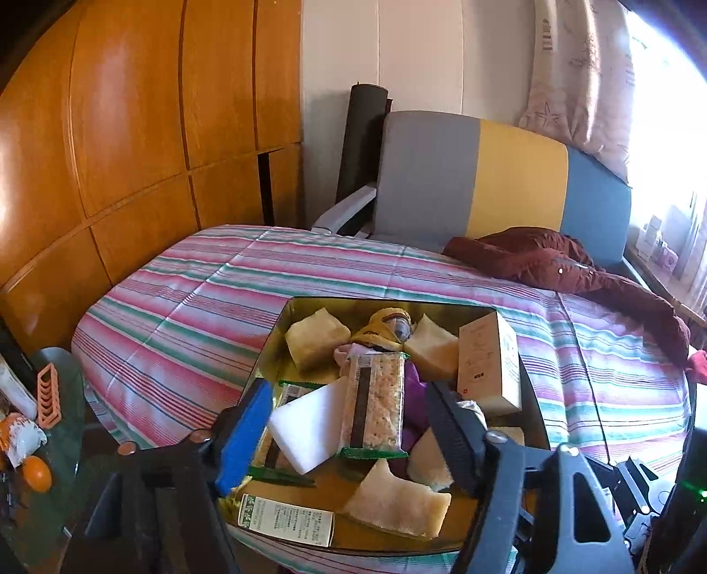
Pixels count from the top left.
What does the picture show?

It shows robot grippers over a tray of mixed items on a surface covered with a striped cloth, in a room with wooden panels.

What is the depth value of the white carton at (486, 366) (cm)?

Approximately 22.2 centimetres

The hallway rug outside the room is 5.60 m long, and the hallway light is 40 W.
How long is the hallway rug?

The hallway rug is 5.60 m long.

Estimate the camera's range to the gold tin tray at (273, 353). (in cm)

Approximately 29.6 centimetres

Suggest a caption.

Robot grippers reach for a cluttered tray on a striped cloth.

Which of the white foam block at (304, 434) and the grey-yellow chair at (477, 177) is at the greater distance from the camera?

The grey-yellow chair

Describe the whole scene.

Two black robot gripper arms reach toward a gold-coloured tray holding pale foam-like pieces, clear packets and small boxes. The tray sits on a striped pink, white and green cloth. Behind it are a grey, yellow and blue chair back, a dark red garment, wooden panels and a bright curtained window.

